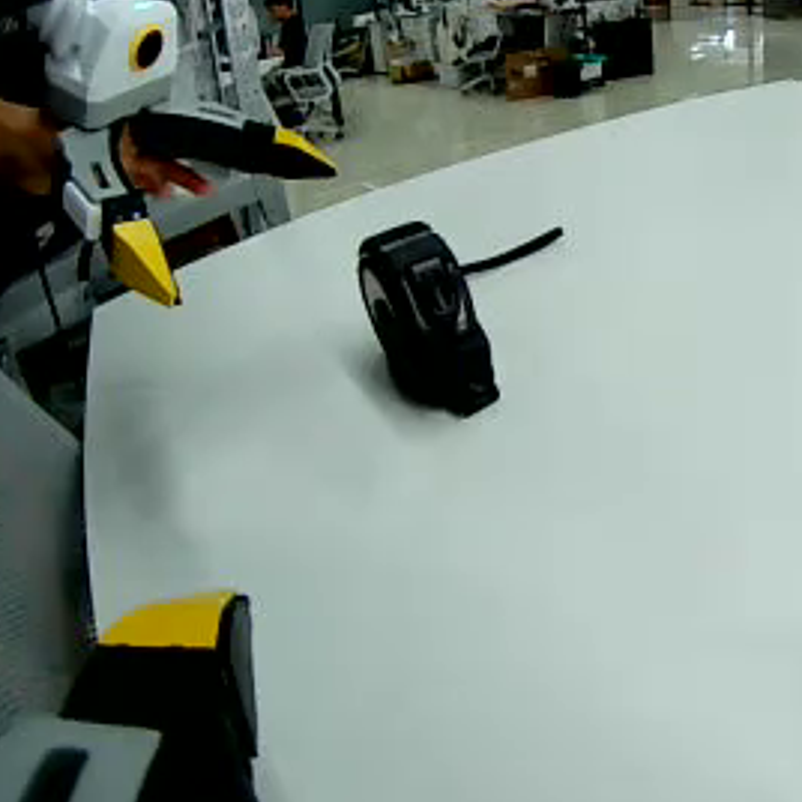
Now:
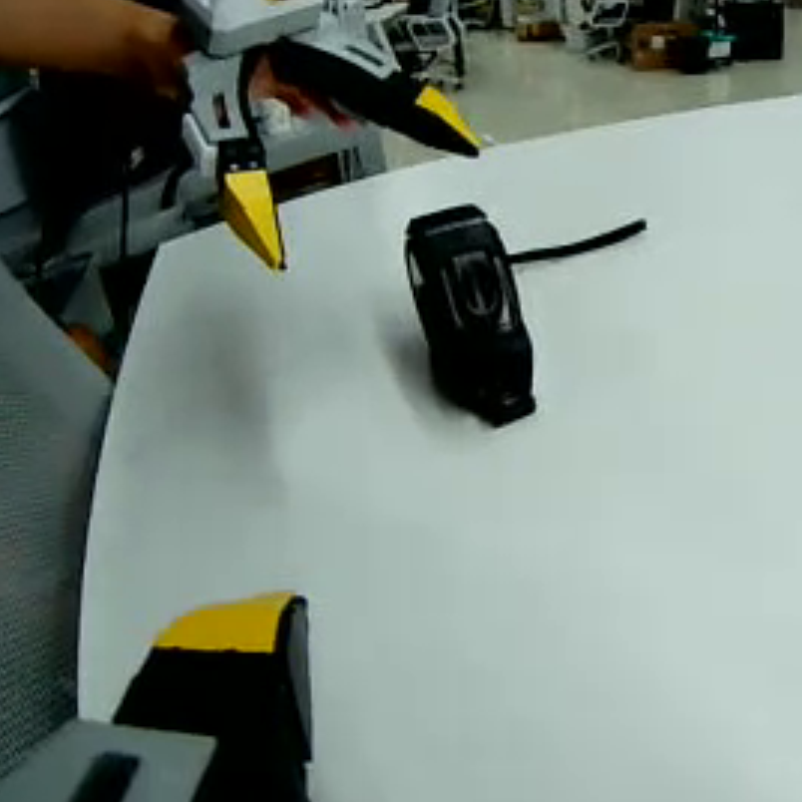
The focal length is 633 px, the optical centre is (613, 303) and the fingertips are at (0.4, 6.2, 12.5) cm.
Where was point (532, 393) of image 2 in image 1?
[495, 383]
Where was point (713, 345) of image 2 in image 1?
[647, 326]
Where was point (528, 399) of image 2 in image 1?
[492, 388]
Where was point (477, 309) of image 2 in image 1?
[440, 310]
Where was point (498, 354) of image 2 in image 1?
[459, 352]
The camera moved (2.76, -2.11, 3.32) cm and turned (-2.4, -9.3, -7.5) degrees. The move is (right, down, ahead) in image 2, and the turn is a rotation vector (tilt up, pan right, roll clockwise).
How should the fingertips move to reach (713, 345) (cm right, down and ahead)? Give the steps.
Match in image 1: (647, 326)
Lens distortion: small
Without the rotation = (647, 326) rotated by (2.4, 9.3, 7.5) degrees = (750, 311)
Shift in x = 750 - 713 = 37 px
Pixels from centre = 750 - 613 = 137 px
Depth = (focal length * move right - pixels from centre * move ahead) / shift = (633 * 2.76 - 137 * 3.32) / 37 = (1747.08 - 454.84) / 37 = 1292.24 / 37 = 34.9 cm
Right of the camera = (x - centre x) * depth / focal length = (713 - 613) * 34.9 / 633 = 5.5 cm
Down from the camera = (y - centre y) * depth / focal length = (345 - 303) * 34.9 / 633 = 2.3 cm
From the fingertips = (right, down, depth) - fingertips = (5.5, 2.3, 34.9) - (0.4, 6.2, 12.5) = (5.1, -3.9, 22.4) cm
Between the fingers? no
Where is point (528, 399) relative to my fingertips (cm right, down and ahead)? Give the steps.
Match in image 1: (492, 388)
Lens distortion: small
Without the rotation = (492, 388) rotated by (2.4, 9.3, 7.5) degrees = (588, 350)
Shift in x = 588 - 528 = 60 px
Pixels from centre = 588 - 613 = -25 px
Depth = (focal length * move right - pixels from centre * move ahead) / shift = (633 * 2.76 - (-25) * 3.32) / 60 = (1747.08 - (-83)) / 60 = 1830.08 / 60 = 30.5 cm
Right of the camera = (x - centre x) * depth / focal length = (528 - 613) * 30.5 / 633 = -4.1 cm
Down from the camera = (y - centre y) * depth / focal length = (399 - 303) * 30.5 / 633 = 4.6 cm
From the fingertips = (right, down, depth) - fingertips = (-4.1, 4.6, 30.5) - (0.4, 6.2, 12.5) = (-4.5, -1.6, 18.0) cm
Between the fingers? no
